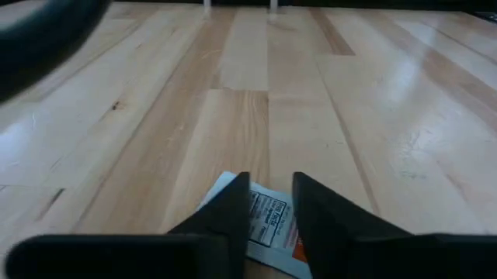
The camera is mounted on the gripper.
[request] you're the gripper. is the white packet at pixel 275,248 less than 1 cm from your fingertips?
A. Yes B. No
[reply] B
